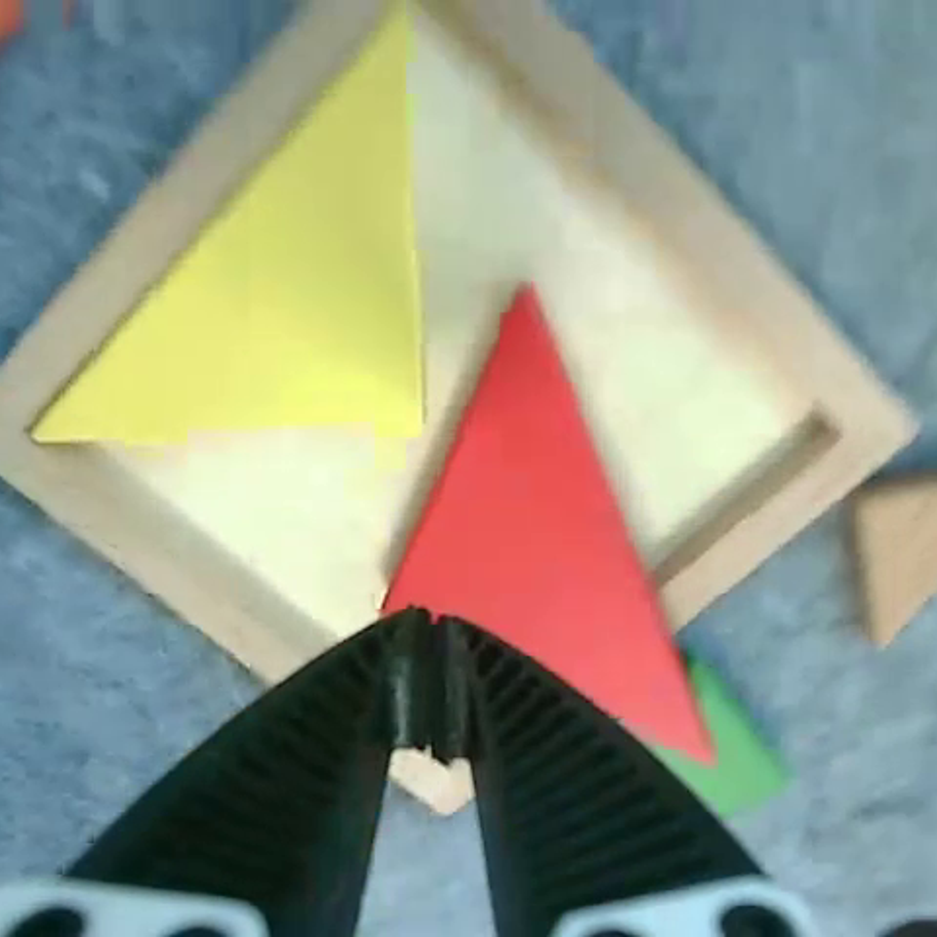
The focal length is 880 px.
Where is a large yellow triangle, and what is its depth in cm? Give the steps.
Pixel: (303, 311)
Edge pixels: (217, 219), (423, 396)
Apparent span = √((423 − 217)² + (396 − 219)²) = 272 px
Physical span ≈ 4.3 cm
Depth = focal length × physical span ÷ apparent span = 880 × 4.3 ÷ 272 = 13.9 cm
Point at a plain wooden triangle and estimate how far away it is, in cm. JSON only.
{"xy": [918, 537], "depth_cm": 16.2}
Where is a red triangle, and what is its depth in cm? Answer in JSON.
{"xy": [526, 526], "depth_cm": 16.1}
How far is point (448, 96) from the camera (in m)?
0.143
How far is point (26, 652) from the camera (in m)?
0.177
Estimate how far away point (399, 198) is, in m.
0.140
